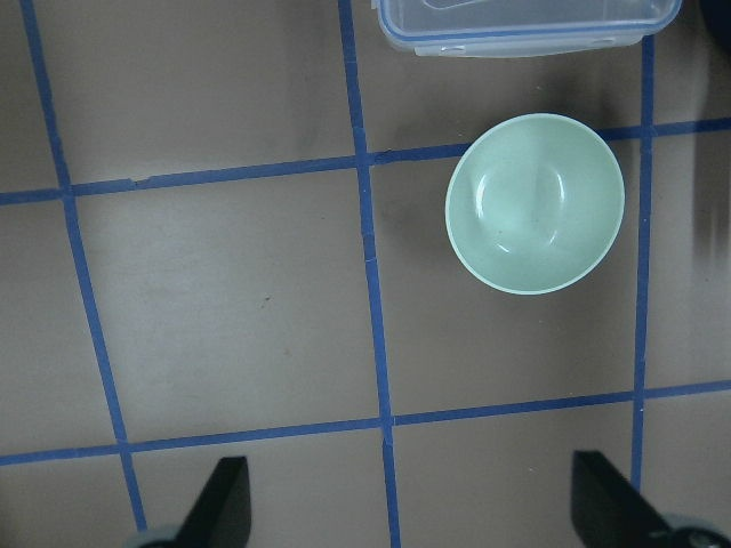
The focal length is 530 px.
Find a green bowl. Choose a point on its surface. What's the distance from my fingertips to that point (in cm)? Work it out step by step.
Where the fingertips would meet: pixel (406, 465), depth ~ 16.0 cm
Green bowl: pixel (533, 208), depth ~ 44.8 cm
Ahead = object depth - fingertip depth = 44.8 - 16.0 = 28.8 cm
Right of the fingertips ~ 12.8 cm
Down from the fingertips ~ -11.3 cm
Total distance = sqrt(ahead**2 + right**2 + down**2) = sqrt(28.8**2 + 12.8**2 + (-11.3)**2) = 33.5 cm
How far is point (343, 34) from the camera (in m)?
0.416
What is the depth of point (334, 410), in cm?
48.8
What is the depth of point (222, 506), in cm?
11.9
